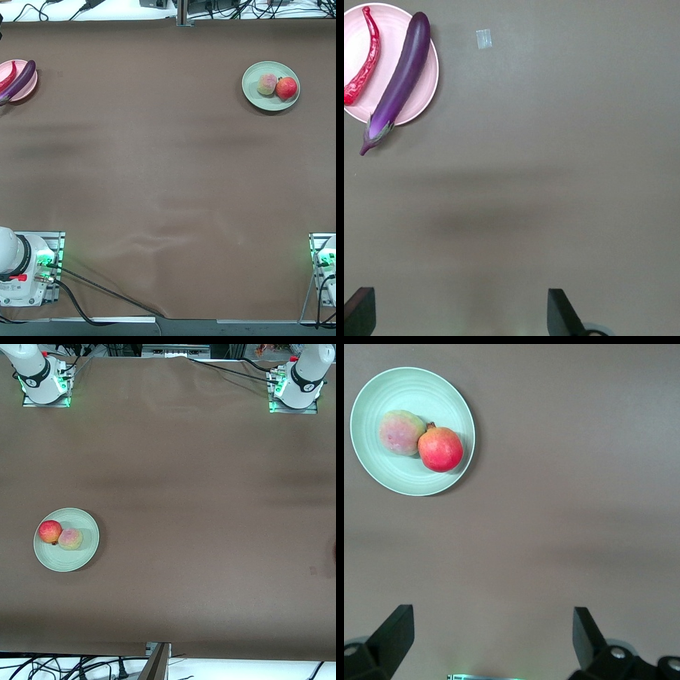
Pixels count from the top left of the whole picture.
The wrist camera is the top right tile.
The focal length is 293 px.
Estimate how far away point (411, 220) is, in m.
0.589
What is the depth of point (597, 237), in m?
0.598
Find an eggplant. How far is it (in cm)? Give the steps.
Pixel: (401, 74)
Edge pixels: (374, 146), (427, 19)
Span in pixels = sqrt((427 - 374)^2 + (146 - 19)^2) = 138 px
True span: about 22.1 cm
Depth = focal length * true span / span in pixels = 293 * 22.1 / 138 = 46.9 cm
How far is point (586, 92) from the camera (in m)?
0.526
